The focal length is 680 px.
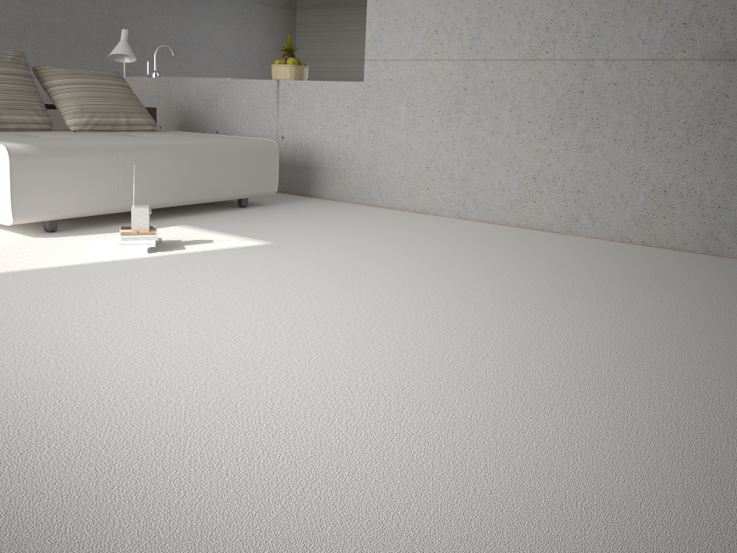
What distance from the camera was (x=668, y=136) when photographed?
424cm

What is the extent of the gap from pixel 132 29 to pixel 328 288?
6884 mm

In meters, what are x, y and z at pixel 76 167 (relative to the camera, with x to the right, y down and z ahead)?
(-1.70, -0.63, 3.94)

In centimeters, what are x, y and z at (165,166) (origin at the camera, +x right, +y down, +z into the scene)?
(-134, -72, 445)

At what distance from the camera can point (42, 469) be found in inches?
60.0

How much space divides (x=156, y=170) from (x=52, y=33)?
14.7 feet

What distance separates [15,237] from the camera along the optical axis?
151 inches

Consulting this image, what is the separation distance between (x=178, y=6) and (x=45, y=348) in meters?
7.93

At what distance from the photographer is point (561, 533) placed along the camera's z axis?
54.5 inches

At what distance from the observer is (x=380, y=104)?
17.8ft

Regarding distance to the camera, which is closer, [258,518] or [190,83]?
[258,518]

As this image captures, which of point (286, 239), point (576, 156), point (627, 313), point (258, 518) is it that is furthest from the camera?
point (576, 156)

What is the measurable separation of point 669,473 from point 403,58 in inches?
166

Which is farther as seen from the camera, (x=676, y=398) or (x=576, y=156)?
(x=576, y=156)

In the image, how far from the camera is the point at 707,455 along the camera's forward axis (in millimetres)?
1719

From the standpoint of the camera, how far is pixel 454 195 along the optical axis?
5.19m

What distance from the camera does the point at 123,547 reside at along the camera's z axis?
1285mm

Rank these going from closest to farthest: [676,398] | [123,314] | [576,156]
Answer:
[676,398] < [123,314] < [576,156]

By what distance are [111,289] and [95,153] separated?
1.48m

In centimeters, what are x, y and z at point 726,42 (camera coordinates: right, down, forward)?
(214, -139, 396)

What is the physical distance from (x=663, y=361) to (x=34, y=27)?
25.1ft

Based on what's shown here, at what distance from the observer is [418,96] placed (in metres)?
5.21

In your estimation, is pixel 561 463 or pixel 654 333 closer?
pixel 561 463
